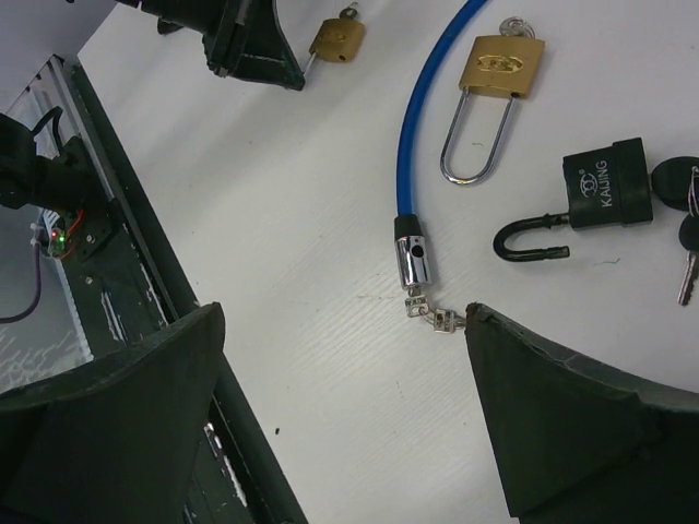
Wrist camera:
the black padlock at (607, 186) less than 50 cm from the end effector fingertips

yes

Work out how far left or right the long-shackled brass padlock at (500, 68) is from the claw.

Should be 12.6 cm to the right.

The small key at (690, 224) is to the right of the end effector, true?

yes

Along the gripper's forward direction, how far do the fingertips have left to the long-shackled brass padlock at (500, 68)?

Roughly 25.8 cm ahead of the tips.

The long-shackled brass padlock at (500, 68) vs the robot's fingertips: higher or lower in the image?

In the image, the long-shackled brass padlock at (500, 68) appears higher than the robot's fingertips.

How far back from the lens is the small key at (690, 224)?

It's about 27.4 cm away.

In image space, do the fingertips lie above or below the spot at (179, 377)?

In the photo, the fingertips are above the spot at (179, 377).

